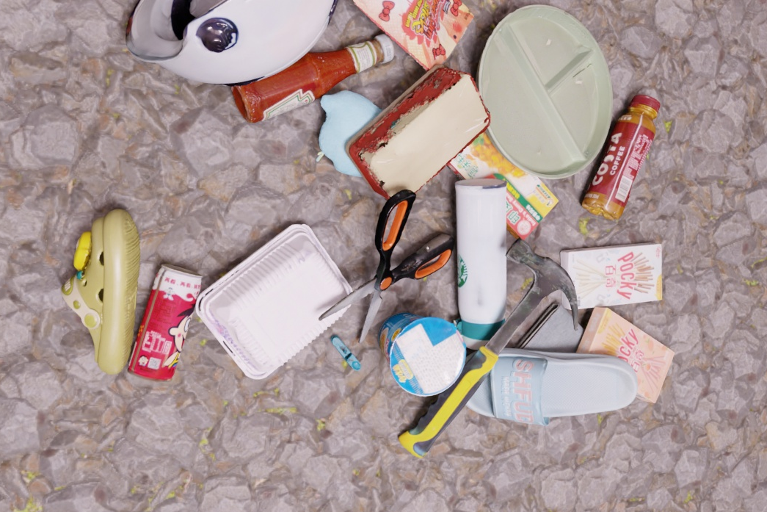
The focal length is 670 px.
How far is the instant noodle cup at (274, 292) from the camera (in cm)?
82.0
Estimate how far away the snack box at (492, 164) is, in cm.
92.0
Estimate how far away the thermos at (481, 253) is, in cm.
89.0
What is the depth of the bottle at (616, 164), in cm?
95.3
